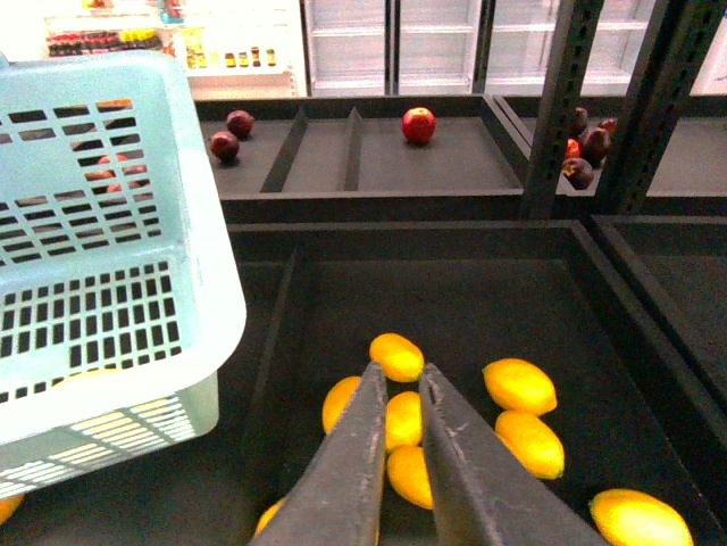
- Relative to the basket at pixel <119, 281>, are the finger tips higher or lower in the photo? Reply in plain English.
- In the photo, the finger tips appear lower than the basket at pixel <119, 281>.
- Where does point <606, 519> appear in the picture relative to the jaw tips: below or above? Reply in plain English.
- Point <606, 519> appears below the jaw tips in the picture.
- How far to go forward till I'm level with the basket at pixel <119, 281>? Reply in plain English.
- Looking down the gripper's axis, the fingertips are behind the basket at pixel <119, 281> by 303mm.
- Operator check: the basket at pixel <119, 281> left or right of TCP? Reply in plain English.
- Aligning the TCP with the basket at pixel <119, 281> requires a shift to the left.
